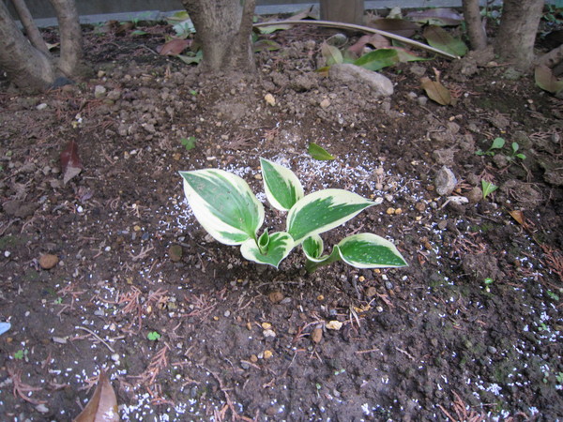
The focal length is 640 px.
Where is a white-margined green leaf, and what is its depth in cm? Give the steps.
Pixel: (323, 212)
Edge pixels: (287, 226), (370, 201)
Size in the image = √((370 - 287)² + (226 - 201)²) = 87 px
True size ≈ 9.9 cm
Depth = focal length · true size / size in the image = 640 · 9.9 / 87 = 72.8 cm
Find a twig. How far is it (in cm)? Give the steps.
Pixel: (358, 29)
Edge pixels: (255, 23), (458, 57)
Size in the image = √((458 - 255)² + (57 - 23)²) = 206 px
True size ≈ 35.3 cm
Depth = focal length · true size / size in the image = 640 · 35.3 / 206 = 109.7 cm
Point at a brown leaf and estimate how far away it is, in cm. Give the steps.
Pixel: (70, 161)
Edge pixels: (65, 184), (72, 141)
Size in the image = √((72 - 65)² + (184 - 141)²) = 44 px
True size ≈ 6.2 cm
Depth = focal length · true size / size in the image = 640 · 6.2 / 44 = 90.2 cm
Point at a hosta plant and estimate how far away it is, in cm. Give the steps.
Pixel: (302, 218)
Edge pixels: (184, 190), (405, 262)
Size in the image = √((405 - 184)² + (262 - 190)²) = 232 px
True size ≈ 26.9 cm
Depth = focal length · true size / size in the image = 640 · 26.9 / 232 = 74.2 cm
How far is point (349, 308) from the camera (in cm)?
77.7
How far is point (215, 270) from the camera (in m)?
0.810
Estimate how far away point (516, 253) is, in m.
0.814
